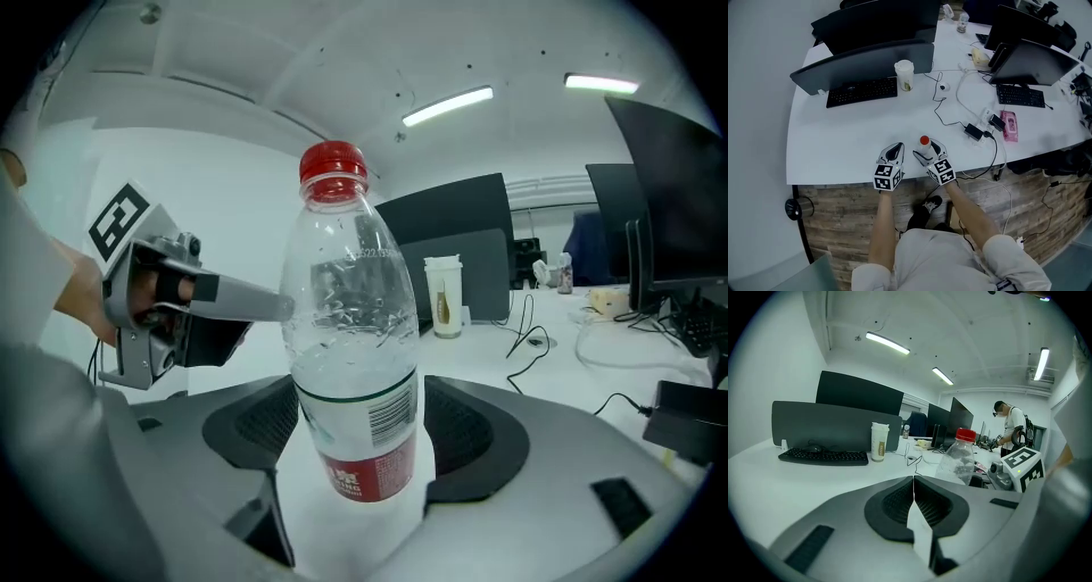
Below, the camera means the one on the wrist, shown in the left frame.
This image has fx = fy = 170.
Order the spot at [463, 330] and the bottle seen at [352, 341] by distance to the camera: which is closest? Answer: The closer one is the bottle seen at [352, 341].
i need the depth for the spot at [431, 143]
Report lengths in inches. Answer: Close to 95.6 inches.
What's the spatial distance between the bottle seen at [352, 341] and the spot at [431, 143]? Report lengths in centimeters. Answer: Approximately 385.8 centimeters.
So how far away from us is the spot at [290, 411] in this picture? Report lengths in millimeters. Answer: That's 76 millimeters.
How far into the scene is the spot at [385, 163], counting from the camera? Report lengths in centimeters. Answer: 304.1 centimeters or so.
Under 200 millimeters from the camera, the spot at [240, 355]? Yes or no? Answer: no
